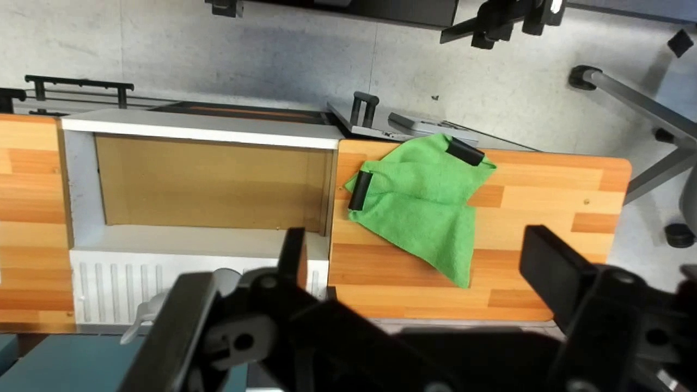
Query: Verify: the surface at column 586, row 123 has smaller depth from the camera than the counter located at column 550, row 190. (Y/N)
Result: N
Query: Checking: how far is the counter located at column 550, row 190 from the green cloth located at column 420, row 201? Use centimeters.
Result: My estimate is 18.5 cm.
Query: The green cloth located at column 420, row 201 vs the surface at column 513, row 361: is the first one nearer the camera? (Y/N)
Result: N
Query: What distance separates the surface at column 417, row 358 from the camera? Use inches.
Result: It's about 3.0 in away.
